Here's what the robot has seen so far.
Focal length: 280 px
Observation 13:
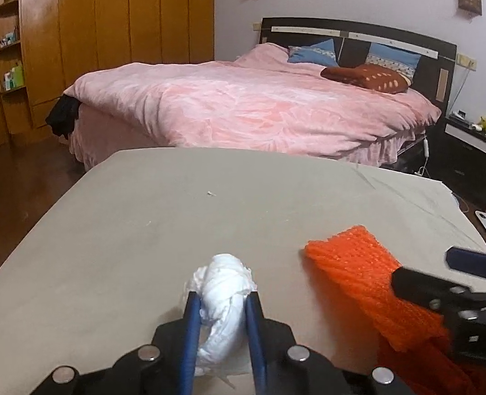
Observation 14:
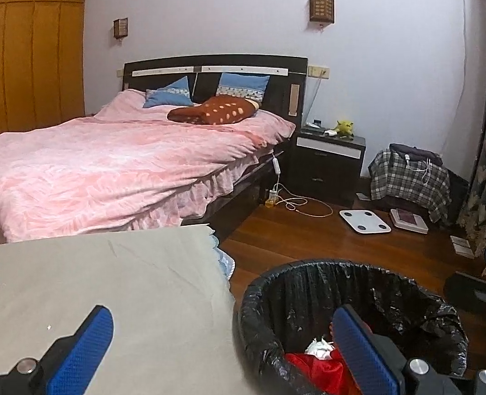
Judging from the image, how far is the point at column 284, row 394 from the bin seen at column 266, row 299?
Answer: 0.176 meters
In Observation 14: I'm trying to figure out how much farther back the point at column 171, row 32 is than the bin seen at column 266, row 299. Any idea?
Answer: 2.026 meters
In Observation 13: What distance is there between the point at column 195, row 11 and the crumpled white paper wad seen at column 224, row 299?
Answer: 3.771 meters
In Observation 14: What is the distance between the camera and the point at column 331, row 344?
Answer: 0.400 meters
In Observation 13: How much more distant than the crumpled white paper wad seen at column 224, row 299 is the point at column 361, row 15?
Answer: 1.796 meters
